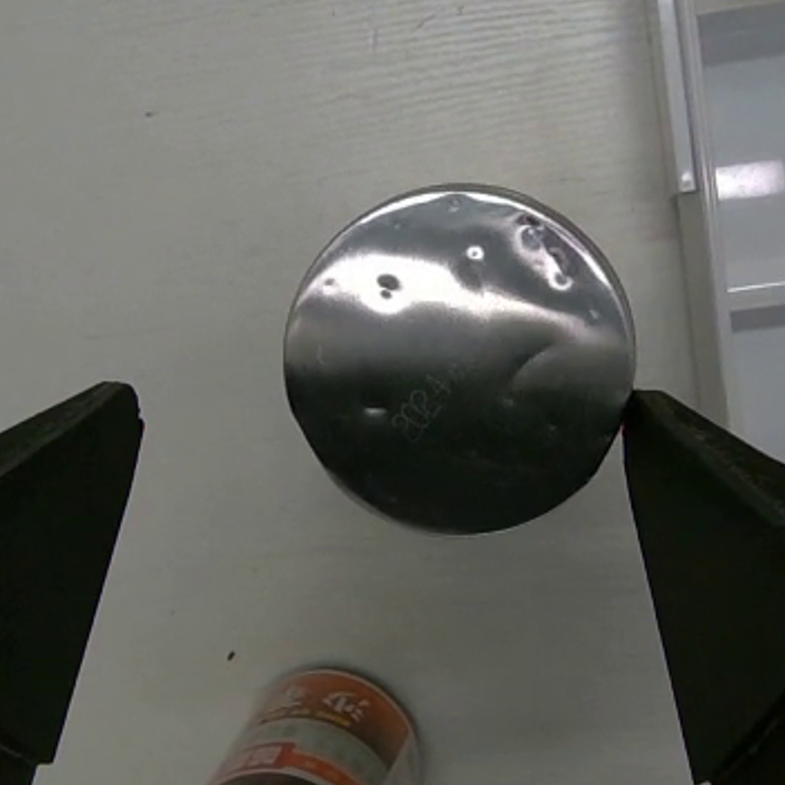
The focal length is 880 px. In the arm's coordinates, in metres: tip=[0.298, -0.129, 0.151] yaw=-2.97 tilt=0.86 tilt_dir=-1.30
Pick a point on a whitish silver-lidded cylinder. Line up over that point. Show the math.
Whitish silver-lidded cylinder: at (460, 344)
Spot straight below the gripper: (375, 408)
Offset right in the image ≈ 0.015 m
Offset up in the image ≈ 0.012 m
Image right, in the arm's axes = (cos(yaw), sin(yaw)) = (cos(-2.97), sin(-2.97)) = (-0.985, -0.171)
Image up, in the arm's axes = (-sin(yaw), cos(yaw)) = (0.171, -0.985)
Move = offset right × image right + offset up × image up = 0.015 × (-0.985, -0.171) + 0.012 × (0.171, -0.985) = (-0.013, -0.014) m
Target = tip + move = (0.298, -0.129) + (-0.013, -0.014) = (0.285, -0.143) m
Length of the move = √((-0.013)² + (-0.014)²) = 0.019 m
Lined up before the move (within 0.02 m)? 0.019 < 0.02, so yes
